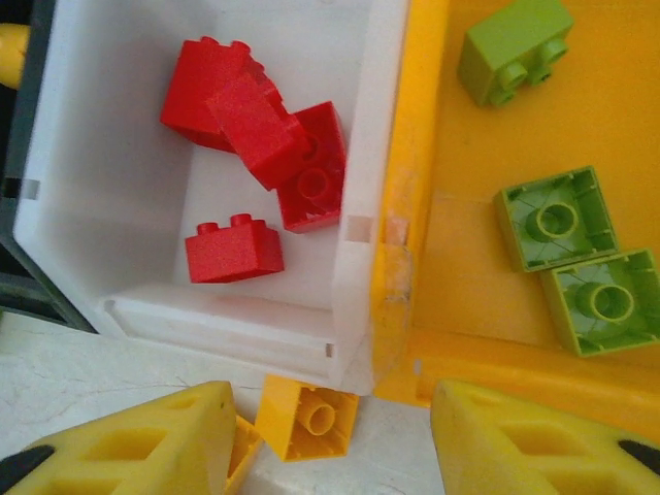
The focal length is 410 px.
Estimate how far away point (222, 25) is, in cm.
20.8
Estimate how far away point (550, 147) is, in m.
0.166
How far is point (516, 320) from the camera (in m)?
0.164
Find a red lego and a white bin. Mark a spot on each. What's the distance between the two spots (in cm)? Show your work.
Red lego: at (243, 250), depth ≈ 16.2 cm
White bin: at (127, 190), depth ≈ 16.8 cm
Gap across the image ≈ 5.6 cm
Depth gap = 16.8 - 16.2 = 0.6 cm
Distance = √(gap across the image² + depth gap²) = √(5.6² + 0.6²) = 5.6 cm
